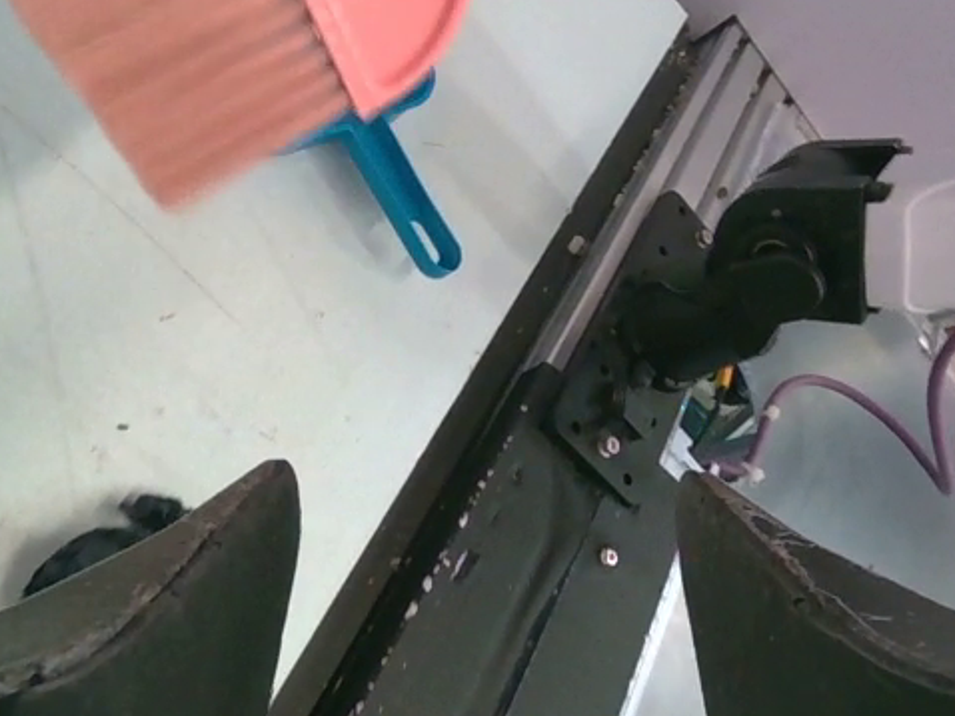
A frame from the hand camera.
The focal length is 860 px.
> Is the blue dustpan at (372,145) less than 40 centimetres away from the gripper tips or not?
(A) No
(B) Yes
B
